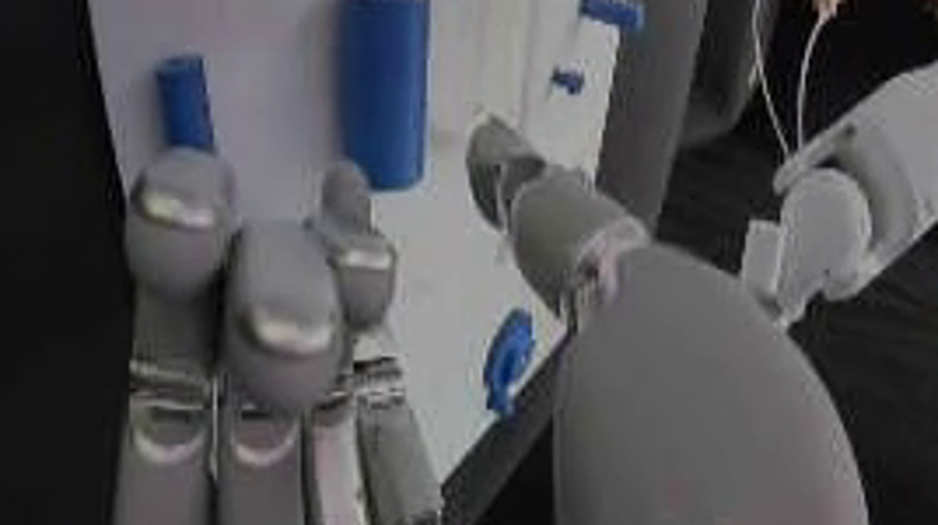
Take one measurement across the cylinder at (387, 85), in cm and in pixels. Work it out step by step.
Actual size ≈ 3.4 cm
Edge pixels: (337, 85), (428, 85)
Size in the image = 428 − 337 = 91 px
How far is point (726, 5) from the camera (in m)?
1.229
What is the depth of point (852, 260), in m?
0.283
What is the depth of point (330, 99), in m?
0.175
